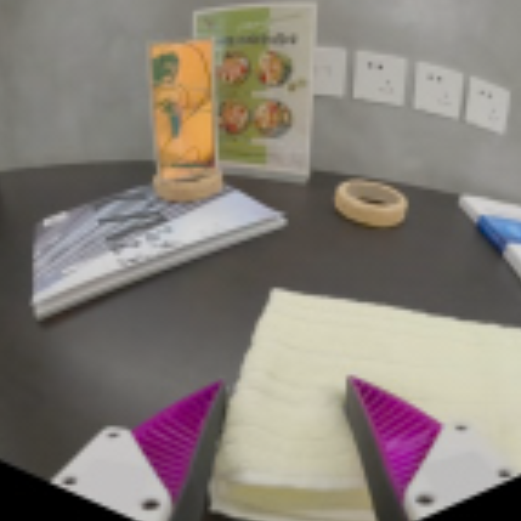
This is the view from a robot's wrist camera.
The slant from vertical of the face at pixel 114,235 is 89°.
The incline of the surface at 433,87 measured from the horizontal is 88°.
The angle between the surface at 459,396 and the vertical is 89°.
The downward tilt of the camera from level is 35°.
